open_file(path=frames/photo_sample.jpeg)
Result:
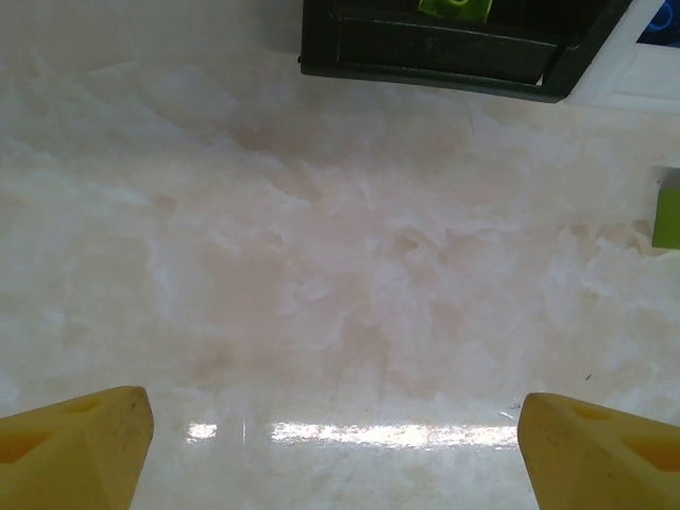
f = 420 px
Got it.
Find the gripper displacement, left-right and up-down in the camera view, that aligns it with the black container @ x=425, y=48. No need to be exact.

Right 4 cm / up 7 cm

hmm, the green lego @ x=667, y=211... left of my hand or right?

Right

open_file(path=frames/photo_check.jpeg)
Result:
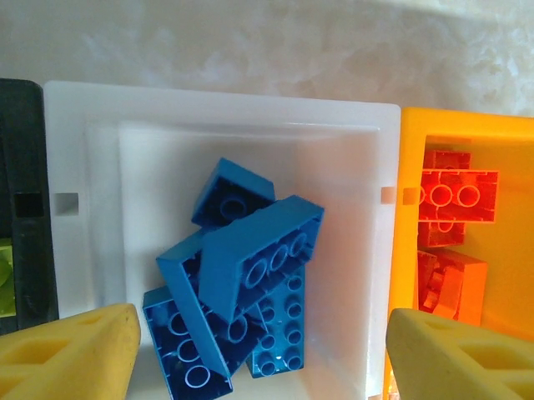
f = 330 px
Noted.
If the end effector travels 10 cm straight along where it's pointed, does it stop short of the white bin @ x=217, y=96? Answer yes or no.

No

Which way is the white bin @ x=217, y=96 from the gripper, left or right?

Left

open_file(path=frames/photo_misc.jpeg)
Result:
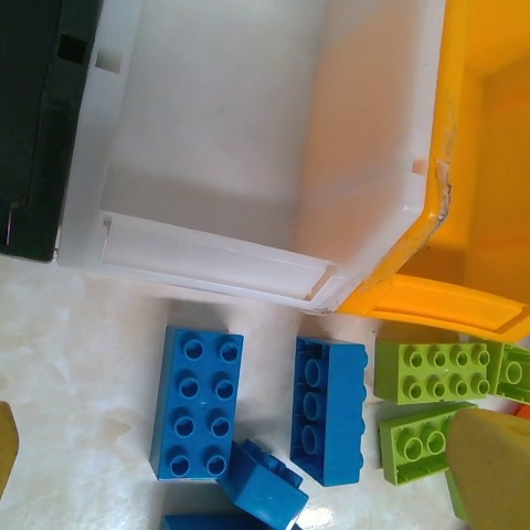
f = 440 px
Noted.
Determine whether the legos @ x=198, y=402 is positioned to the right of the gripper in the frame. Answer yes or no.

No

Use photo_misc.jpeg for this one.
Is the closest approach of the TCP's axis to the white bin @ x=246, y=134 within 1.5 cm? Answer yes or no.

No

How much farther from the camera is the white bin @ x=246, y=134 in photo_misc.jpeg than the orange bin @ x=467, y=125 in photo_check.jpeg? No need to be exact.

8 cm

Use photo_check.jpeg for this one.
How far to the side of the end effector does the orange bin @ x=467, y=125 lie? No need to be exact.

Right 8 cm

